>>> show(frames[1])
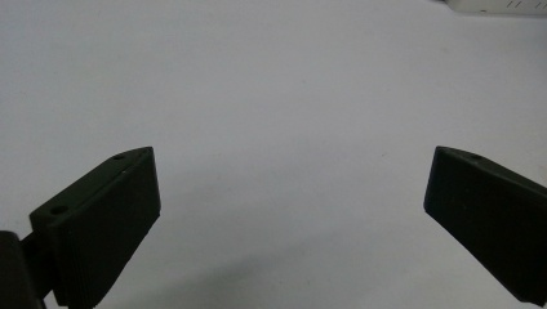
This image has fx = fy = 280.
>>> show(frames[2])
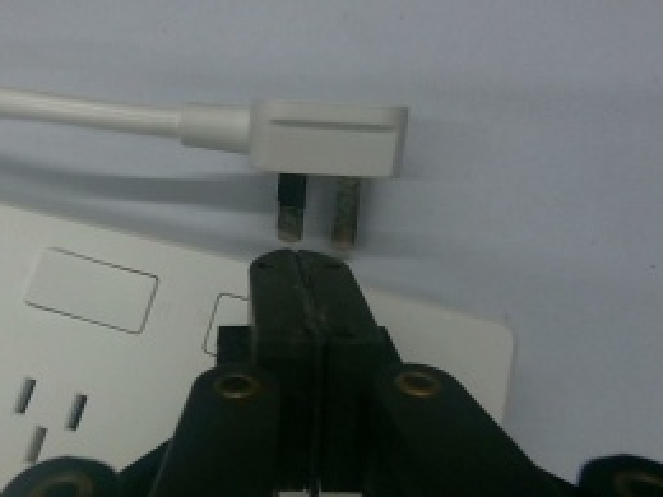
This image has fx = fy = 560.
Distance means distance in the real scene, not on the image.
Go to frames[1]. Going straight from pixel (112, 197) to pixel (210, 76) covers 150 mm.
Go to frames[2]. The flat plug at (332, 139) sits 121 mm from the camera.
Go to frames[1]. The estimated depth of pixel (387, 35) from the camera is 268 mm.
